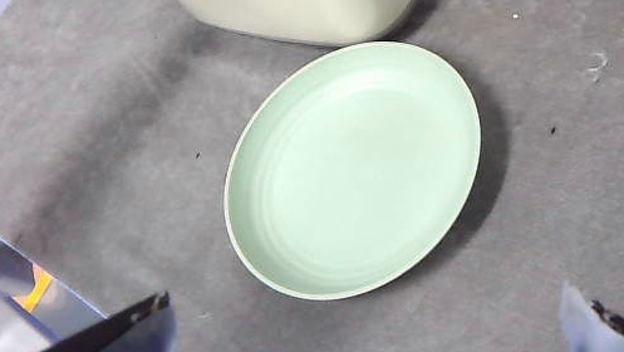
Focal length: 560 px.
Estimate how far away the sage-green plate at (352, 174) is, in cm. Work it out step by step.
Actual size ≈ 19.7 cm
Opposite edges: (251, 272), (454, 69)
Size in the image = √((454 − 251)² + (272 − 69)²) = 287 px
Depth = focal length × actual size ÷ size in the image = 560 × 19.7 ÷ 287 = 38.4 cm
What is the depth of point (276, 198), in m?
0.435
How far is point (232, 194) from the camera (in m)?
0.430
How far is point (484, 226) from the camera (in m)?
0.359
